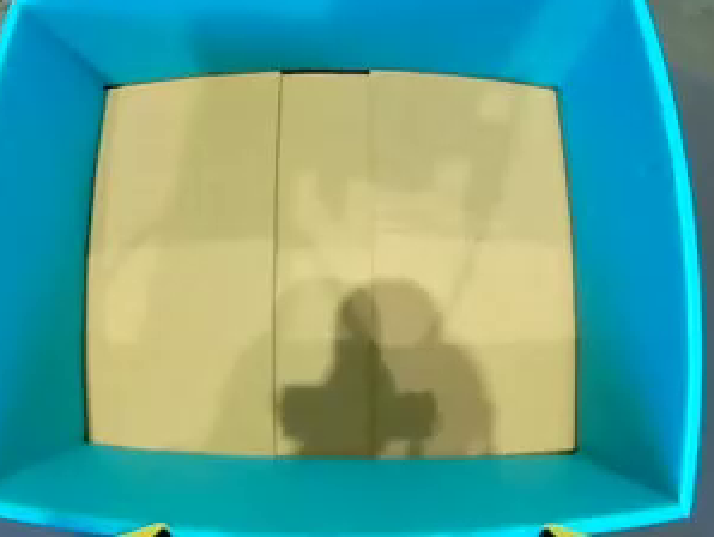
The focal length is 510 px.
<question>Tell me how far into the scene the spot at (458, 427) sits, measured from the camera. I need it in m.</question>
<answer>0.324 meters.</answer>
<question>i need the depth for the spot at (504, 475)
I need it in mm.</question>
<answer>275 millimeters.</answer>
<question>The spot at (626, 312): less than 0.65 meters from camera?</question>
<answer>Yes.</answer>
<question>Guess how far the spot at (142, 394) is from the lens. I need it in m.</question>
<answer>0.326 meters.</answer>
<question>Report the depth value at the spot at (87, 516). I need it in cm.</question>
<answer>19.0 centimeters.</answer>
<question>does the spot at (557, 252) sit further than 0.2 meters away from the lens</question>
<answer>Yes.</answer>
